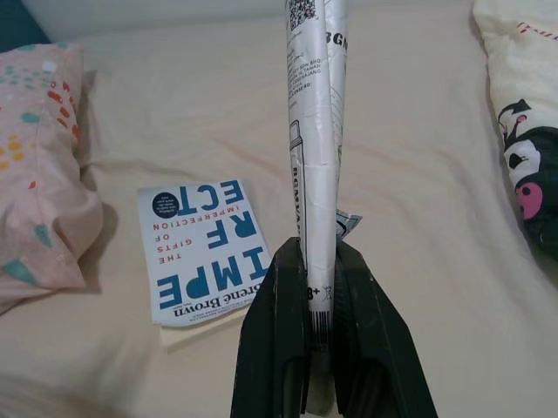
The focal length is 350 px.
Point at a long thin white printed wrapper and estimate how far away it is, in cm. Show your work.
Pixel: (312, 147)
Endpoints: (292, 174), (335, 172)
Size in pixels = sqrt((335 - 292)^2 + (174 - 172)^2) = 43 px
Real size ≈ 1.1 cm
Distance = focal length * real size / size in pixels = 350 * 1.1 / 43 = 9.0 cm
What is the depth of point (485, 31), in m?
0.578
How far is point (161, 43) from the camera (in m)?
0.892
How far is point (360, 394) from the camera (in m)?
0.068
